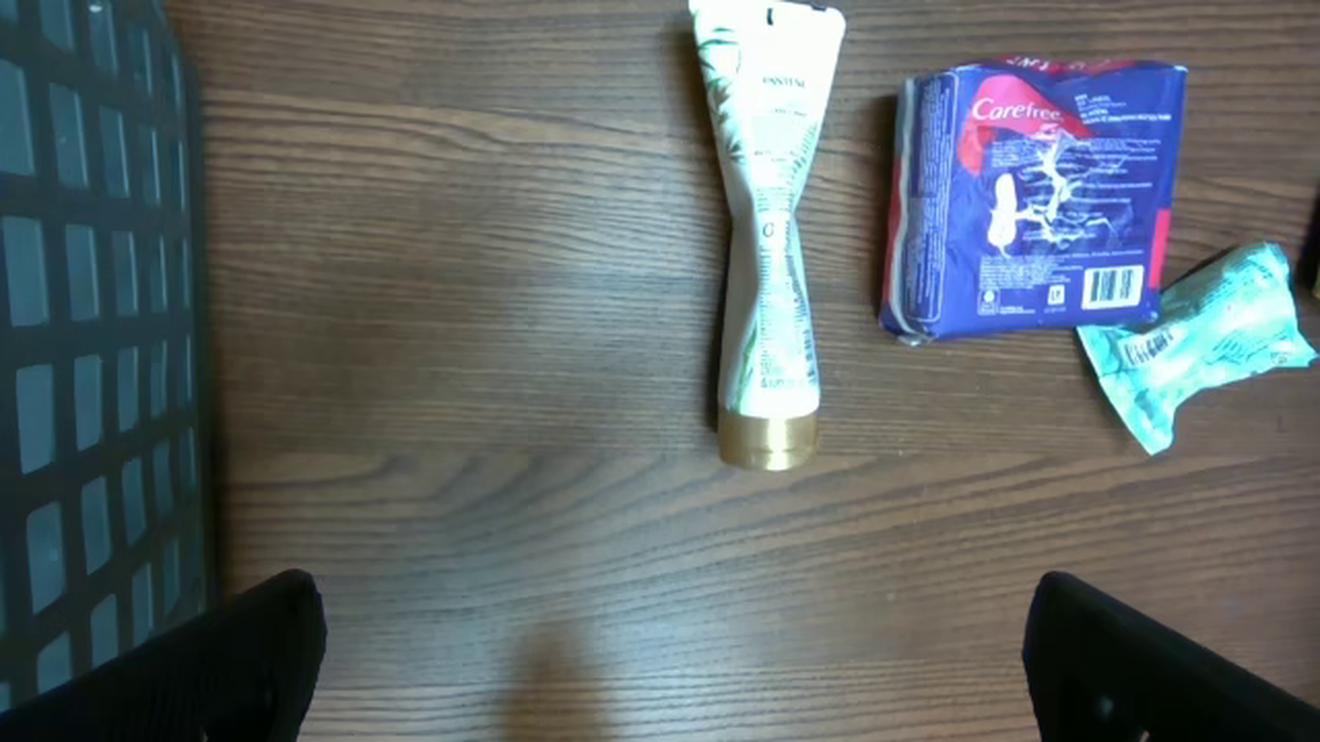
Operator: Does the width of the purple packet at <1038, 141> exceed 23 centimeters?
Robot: no
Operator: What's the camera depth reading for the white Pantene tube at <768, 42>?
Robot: 28.6 centimeters
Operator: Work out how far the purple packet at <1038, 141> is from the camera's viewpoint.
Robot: 28.9 centimeters
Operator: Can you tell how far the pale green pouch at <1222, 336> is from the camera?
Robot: 35.9 centimeters
